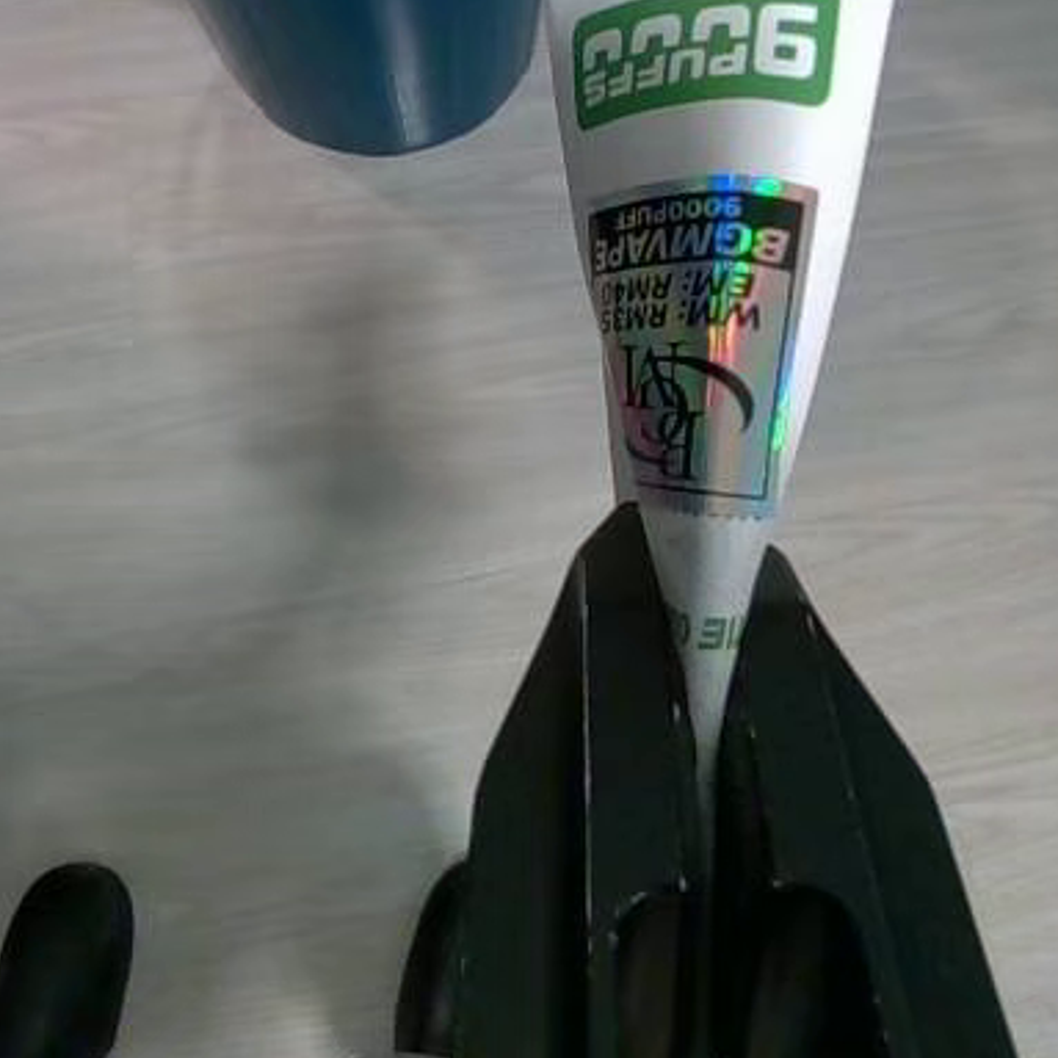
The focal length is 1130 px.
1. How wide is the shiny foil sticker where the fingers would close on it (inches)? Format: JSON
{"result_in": 0.5}
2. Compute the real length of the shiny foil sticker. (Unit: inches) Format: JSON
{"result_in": 0.8}
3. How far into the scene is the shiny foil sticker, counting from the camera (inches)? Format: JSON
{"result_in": 2.8}
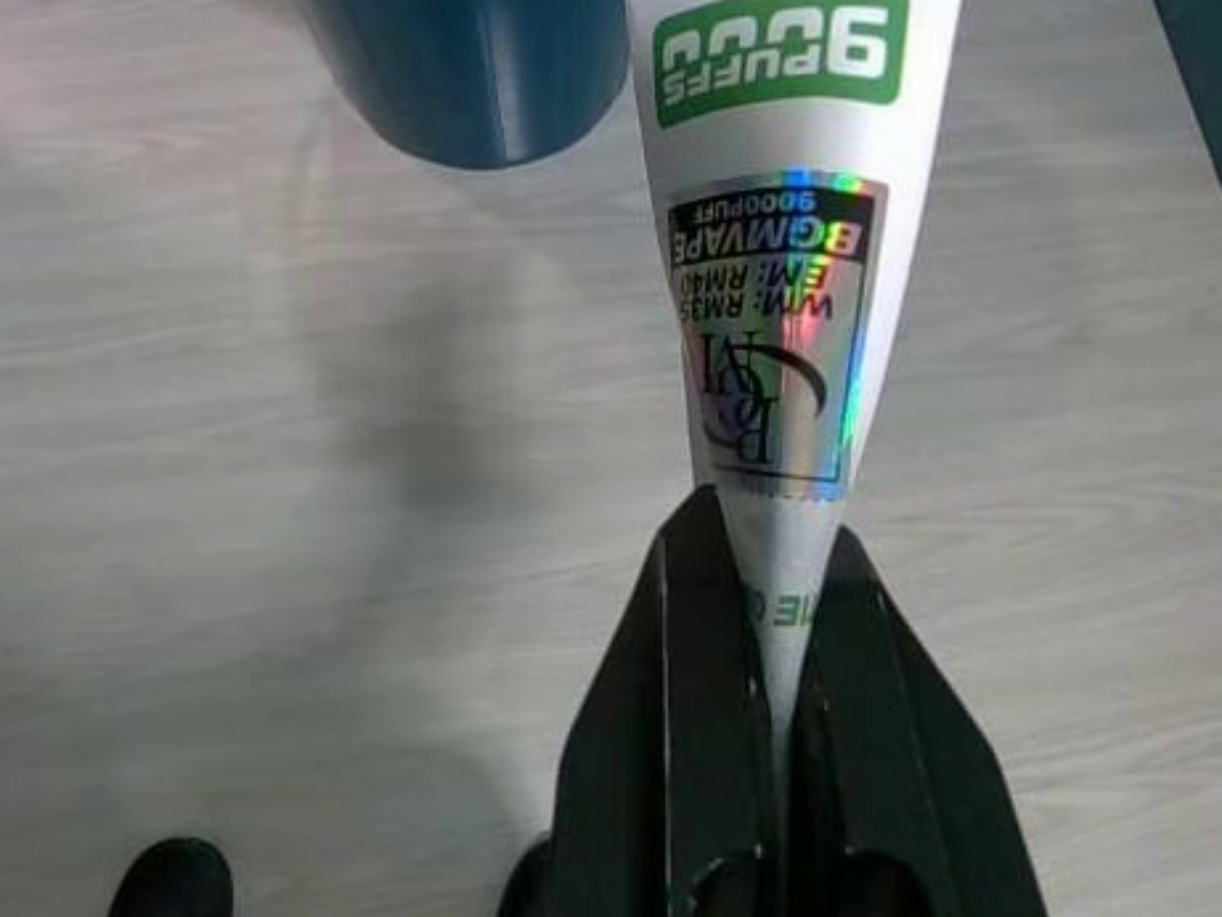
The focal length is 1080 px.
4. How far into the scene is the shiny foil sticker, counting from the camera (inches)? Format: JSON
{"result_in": 2.8}
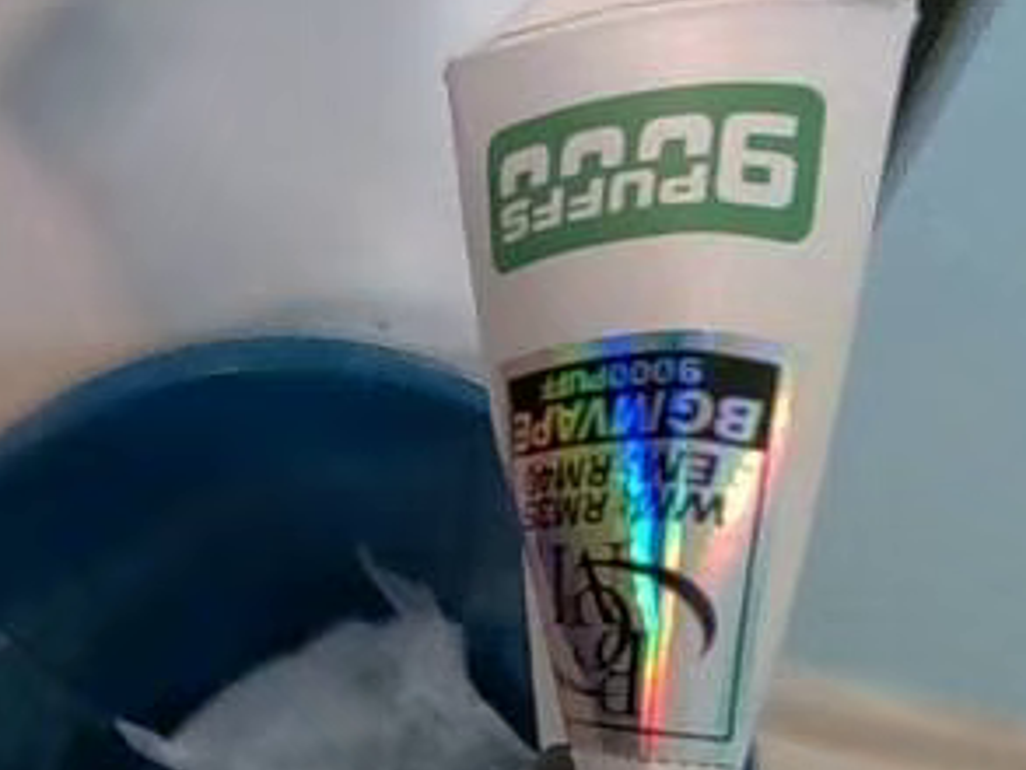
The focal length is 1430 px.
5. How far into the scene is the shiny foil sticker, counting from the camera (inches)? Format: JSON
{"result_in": 2.8}
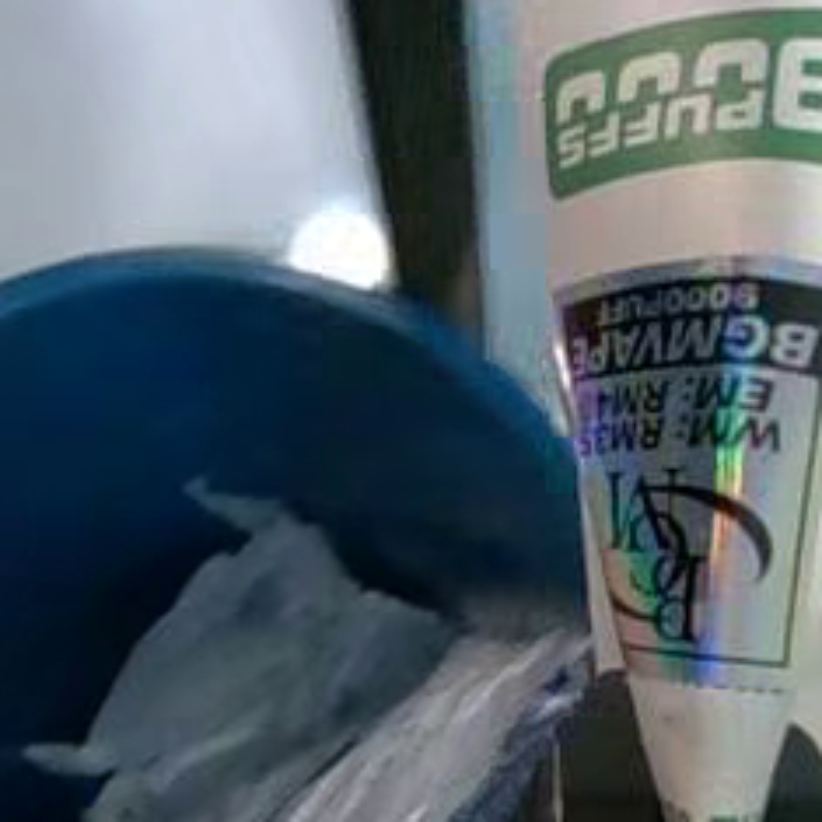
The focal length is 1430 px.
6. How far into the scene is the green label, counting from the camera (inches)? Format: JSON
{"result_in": 2.7}
